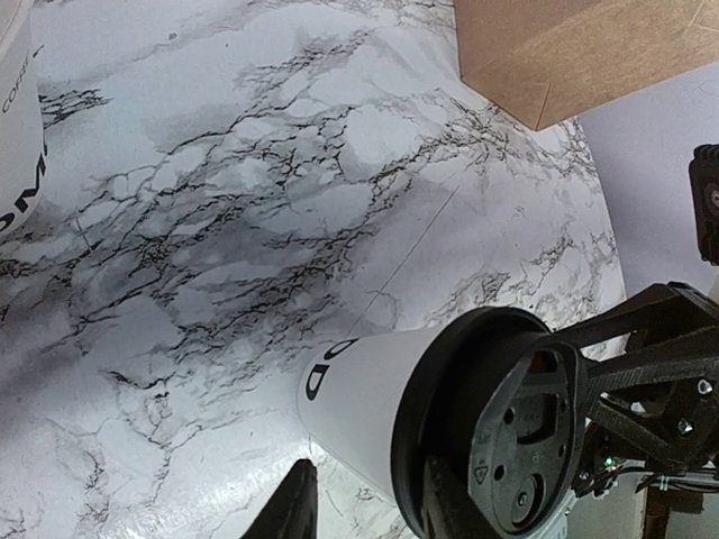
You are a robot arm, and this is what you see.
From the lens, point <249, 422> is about 6.9 inches away.
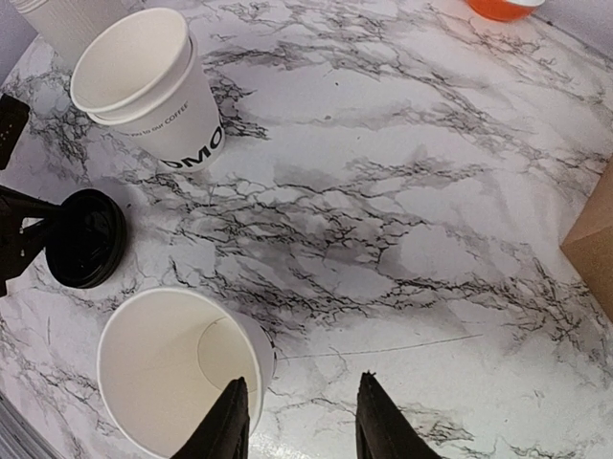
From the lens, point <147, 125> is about 7.4 inches away.
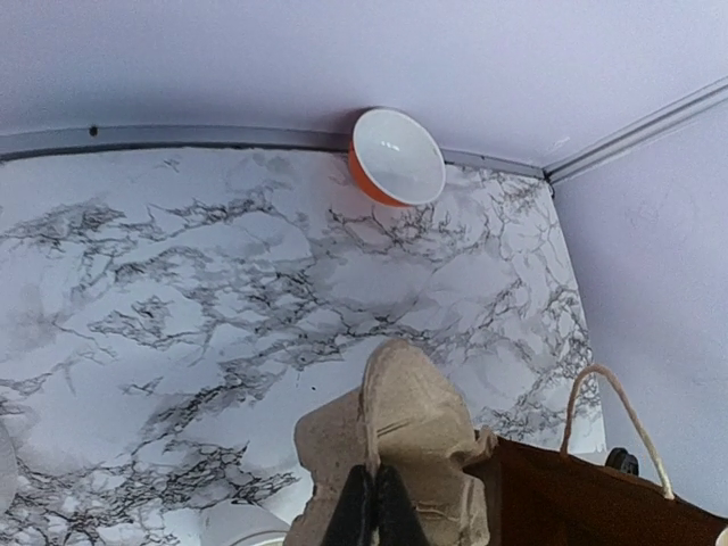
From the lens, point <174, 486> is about 10.0 inches away.
